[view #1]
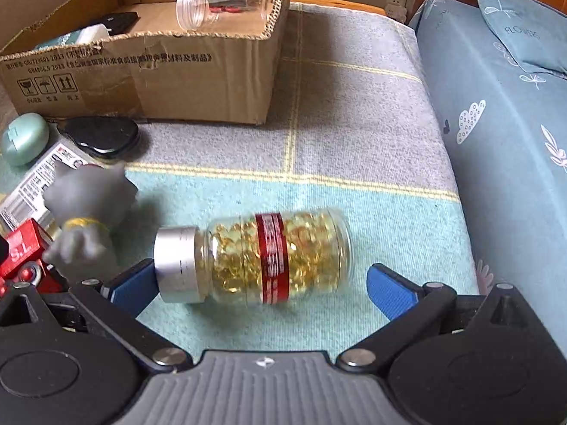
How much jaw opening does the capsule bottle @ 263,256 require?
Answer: Around 4.4 centimetres.
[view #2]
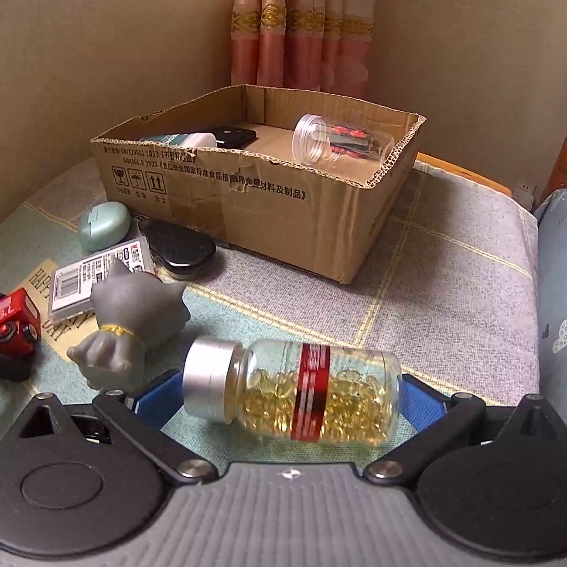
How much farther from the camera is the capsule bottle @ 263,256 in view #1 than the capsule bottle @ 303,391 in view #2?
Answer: 2.9 centimetres.
